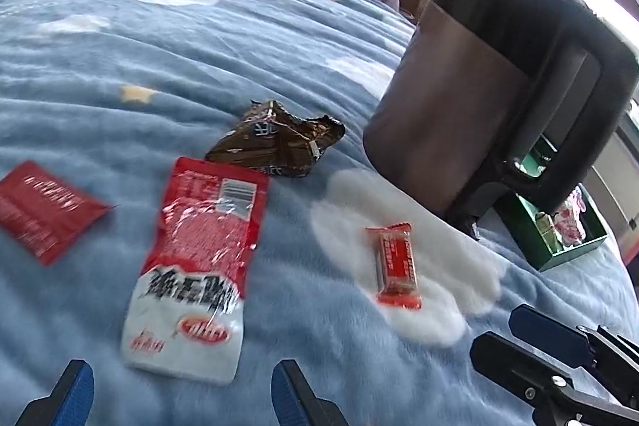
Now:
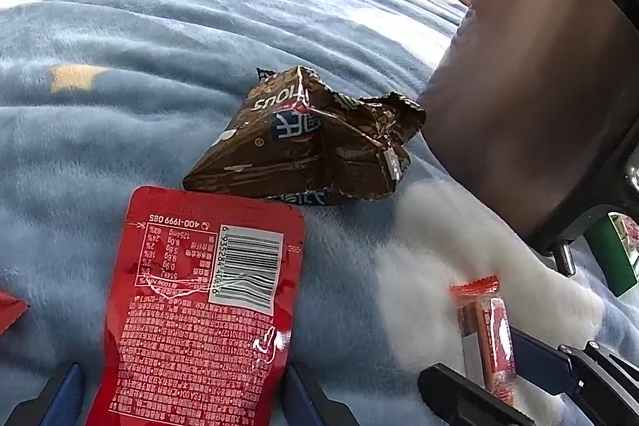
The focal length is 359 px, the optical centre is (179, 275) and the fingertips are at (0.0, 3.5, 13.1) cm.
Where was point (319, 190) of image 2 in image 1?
[278, 166]
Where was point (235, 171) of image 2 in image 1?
[232, 152]
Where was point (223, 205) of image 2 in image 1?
[225, 169]
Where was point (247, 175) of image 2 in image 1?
[239, 156]
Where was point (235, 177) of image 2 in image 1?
[233, 156]
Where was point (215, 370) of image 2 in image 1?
[217, 240]
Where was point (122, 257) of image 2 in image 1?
[169, 189]
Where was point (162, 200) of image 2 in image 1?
[192, 164]
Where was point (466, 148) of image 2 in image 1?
[393, 153]
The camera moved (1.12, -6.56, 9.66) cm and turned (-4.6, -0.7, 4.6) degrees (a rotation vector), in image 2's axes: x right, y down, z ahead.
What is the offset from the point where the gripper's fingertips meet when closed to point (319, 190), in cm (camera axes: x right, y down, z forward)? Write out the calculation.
Match in image 1: (278, 166)
Lens distortion: too large to triangulate
Depth by eye ≈ 12.2 cm
Right of the camera ≈ 5.2 cm
Down from the camera ≈ -3.1 cm
Offset = (right, down, depth) - fingertips = (5.2, -3.1, 12.2) - (0.0, 3.5, 13.1) = (5.2, -6.6, -0.9) cm
If I closed now, would that point be between the fingertips? no
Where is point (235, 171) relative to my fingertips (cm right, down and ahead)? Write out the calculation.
Match in image 1: (232, 152)
Lens distortion: too large to triangulate
Depth by eye ≈ 12.1 cm
Right of the camera ≈ 2.0 cm
Down from the camera ≈ -3.7 cm
Offset = (right, down, depth) - fingertips = (2.0, -3.7, 12.1) - (0.0, 3.5, 13.1) = (2.0, -7.2, -1.0) cm
If I closed now, would that point be between the fingertips? no
